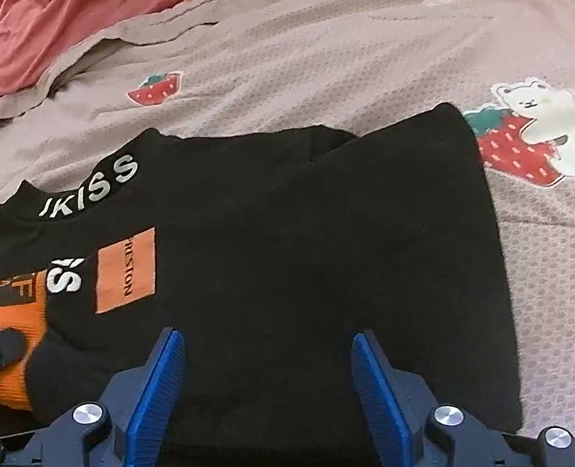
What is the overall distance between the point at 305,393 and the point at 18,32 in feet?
1.94

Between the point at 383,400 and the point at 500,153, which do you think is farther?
the point at 500,153

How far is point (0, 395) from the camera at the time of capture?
15.2 centimetres

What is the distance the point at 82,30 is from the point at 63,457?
54.2cm

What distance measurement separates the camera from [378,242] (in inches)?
6.16

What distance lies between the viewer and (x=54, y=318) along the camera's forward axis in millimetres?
187

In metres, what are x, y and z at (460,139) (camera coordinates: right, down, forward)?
(0.080, -0.044, 0.166)

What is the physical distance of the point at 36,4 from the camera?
409 mm

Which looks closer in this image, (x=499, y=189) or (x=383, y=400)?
(x=383, y=400)

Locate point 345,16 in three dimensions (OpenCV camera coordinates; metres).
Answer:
(0.055, -0.198, 0.318)

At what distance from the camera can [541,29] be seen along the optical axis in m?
0.25

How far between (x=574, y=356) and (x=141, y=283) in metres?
0.20

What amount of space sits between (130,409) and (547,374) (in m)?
0.14

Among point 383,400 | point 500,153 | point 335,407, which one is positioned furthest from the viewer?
point 500,153

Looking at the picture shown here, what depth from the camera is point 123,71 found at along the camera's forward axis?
38.1 centimetres

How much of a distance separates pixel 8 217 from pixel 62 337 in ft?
0.50

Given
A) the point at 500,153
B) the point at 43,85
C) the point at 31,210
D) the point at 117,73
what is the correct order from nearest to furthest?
the point at 500,153, the point at 31,210, the point at 117,73, the point at 43,85

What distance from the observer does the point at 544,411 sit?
109mm

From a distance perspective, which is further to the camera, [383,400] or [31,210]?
[31,210]

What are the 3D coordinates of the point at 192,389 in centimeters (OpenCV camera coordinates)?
(-3.7, 6.2, 14.3)

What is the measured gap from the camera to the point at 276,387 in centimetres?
13.6

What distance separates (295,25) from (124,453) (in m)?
0.36

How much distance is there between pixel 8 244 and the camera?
0.825ft
